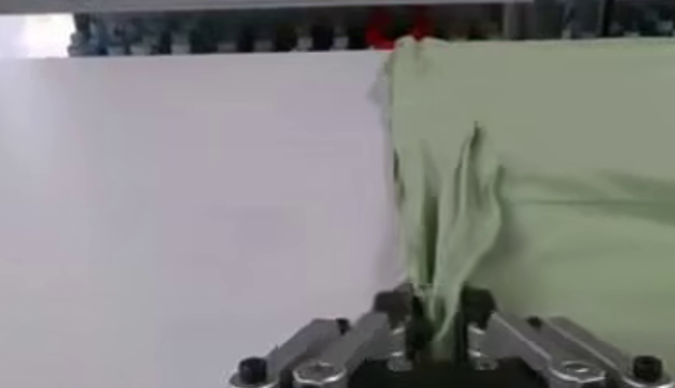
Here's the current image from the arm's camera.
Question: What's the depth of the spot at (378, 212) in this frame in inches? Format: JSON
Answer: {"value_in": 11.7}

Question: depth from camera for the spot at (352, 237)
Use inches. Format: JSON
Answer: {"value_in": 11.1}

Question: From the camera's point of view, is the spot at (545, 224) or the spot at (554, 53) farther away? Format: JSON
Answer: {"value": "spot at (554, 53)"}

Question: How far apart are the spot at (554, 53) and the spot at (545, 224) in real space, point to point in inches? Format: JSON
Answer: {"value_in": 8.3}

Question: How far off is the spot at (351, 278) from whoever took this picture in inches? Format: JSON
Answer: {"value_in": 10.2}

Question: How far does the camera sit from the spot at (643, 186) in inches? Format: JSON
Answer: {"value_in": 11.4}

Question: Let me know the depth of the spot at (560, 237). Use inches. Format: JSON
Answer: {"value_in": 10.8}

